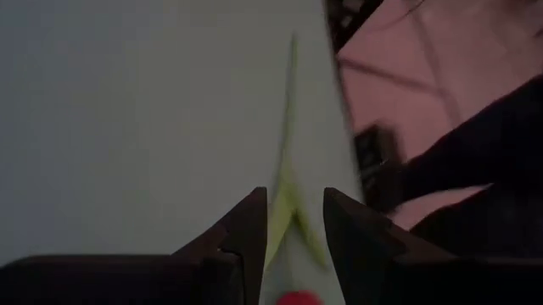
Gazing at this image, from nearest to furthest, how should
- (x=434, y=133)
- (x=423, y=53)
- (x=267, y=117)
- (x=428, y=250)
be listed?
1. (x=428, y=250)
2. (x=267, y=117)
3. (x=434, y=133)
4. (x=423, y=53)

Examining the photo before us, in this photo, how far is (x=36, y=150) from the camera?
190 millimetres

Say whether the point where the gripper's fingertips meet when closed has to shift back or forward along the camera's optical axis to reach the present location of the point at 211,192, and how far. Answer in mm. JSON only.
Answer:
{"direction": "forward", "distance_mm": 118}

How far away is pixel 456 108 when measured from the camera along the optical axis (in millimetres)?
2198

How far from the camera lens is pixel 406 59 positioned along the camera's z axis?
2189mm

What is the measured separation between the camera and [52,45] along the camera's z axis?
0.222m

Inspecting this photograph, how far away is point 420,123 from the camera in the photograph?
6.333 feet

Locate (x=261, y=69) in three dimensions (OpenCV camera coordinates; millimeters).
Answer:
(-13, -94, 301)

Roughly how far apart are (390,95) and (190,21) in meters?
1.889

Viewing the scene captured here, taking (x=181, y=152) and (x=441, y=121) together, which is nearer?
(x=181, y=152)

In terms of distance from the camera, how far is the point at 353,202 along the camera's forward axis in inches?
3.57

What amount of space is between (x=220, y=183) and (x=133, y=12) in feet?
0.621

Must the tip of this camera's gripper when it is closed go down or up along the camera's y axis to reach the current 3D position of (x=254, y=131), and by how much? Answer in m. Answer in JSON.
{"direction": "up", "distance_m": 0.042}

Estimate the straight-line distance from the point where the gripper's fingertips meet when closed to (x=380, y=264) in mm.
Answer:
50

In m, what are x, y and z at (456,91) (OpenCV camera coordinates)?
(1.558, -0.538, 2.309)

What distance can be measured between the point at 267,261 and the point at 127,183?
0.406 feet

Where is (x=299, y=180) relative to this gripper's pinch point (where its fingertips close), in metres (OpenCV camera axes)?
(0.015, 0.006, 0.154)

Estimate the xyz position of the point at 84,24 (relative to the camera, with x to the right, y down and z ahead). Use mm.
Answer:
(-167, -115, 239)

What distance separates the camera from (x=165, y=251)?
198 mm

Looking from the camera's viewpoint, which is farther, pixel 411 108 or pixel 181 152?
pixel 411 108

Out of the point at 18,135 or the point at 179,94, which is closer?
the point at 18,135

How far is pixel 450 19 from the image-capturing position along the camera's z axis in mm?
2856

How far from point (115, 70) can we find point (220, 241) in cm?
23.1

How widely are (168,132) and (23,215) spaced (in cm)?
10.9

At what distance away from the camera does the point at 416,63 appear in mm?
2219

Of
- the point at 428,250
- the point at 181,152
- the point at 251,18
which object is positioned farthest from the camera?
the point at 251,18

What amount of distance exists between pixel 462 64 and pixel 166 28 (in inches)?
119.66
